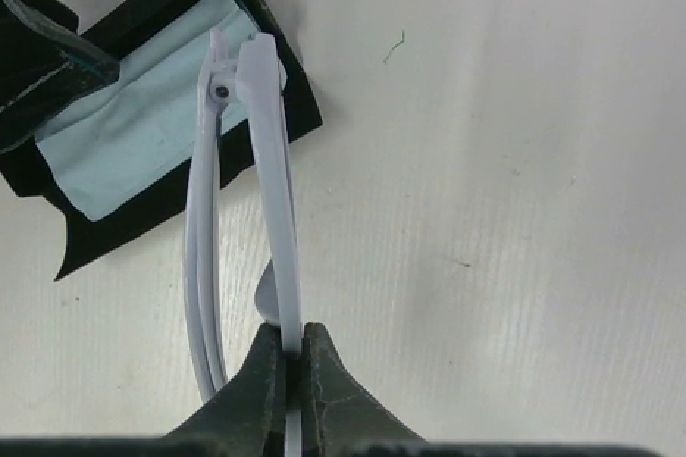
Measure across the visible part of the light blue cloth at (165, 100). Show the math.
Actual span ≈ 13.5 cm
Opposite edges: (58, 185), (257, 29)
Apparent span = √((257 - 58)² + (185 - 29)²) = 253 px
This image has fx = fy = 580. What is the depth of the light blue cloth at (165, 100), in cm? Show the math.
Depth = focal length · actual span / apparent span = 580 · 13.5 / 253 = 30.9 cm
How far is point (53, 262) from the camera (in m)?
0.334
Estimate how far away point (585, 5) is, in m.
0.257
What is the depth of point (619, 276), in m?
0.270
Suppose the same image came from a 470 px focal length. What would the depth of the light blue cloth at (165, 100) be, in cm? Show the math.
Depth = focal length · actual span / apparent span = 470 · 13.5 / 253 = 25.1 cm
